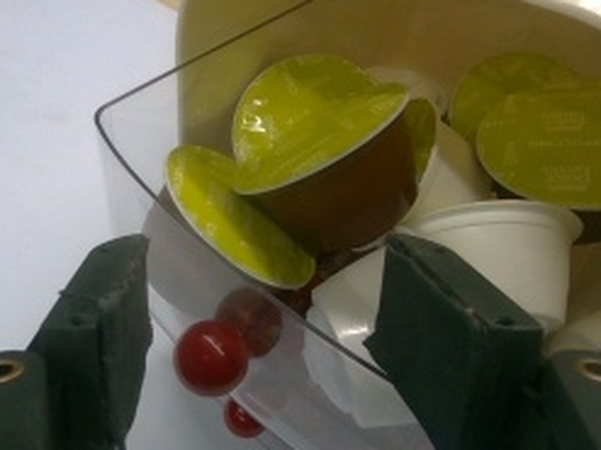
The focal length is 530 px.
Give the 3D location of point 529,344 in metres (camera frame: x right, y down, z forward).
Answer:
(0.030, 0.016, 0.075)

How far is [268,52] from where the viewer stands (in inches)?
7.12

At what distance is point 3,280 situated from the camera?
26.7 cm

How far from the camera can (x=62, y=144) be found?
1.141 feet

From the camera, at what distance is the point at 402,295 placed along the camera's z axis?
9.4cm

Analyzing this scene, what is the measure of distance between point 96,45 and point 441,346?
1.443 feet

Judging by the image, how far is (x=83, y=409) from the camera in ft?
0.229

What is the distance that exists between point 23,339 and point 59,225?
7.9cm

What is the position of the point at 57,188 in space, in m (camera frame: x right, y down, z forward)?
(-0.156, -0.024, 0.320)

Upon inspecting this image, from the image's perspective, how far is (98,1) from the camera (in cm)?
48.5

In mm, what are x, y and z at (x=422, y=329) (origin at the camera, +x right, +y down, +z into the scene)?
(19, 17, 88)

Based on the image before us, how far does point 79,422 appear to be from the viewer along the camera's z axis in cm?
7.0

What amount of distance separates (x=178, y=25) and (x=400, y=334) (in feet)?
0.319

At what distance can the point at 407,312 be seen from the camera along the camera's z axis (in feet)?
0.304

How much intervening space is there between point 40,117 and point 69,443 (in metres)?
0.347

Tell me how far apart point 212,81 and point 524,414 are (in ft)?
0.417

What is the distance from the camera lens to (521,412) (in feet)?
0.251
